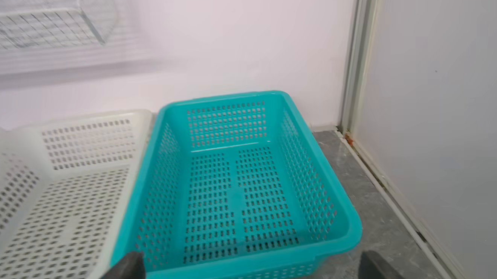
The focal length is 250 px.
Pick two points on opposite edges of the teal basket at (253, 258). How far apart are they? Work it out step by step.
Physical size ≈ 25.8 cm
Edges: (128, 210), (333, 171)
Apparent size = √((333 - 128)² + (210 - 171)²) = 209 px
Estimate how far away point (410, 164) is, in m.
0.444
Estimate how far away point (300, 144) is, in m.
0.420
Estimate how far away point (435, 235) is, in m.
0.397
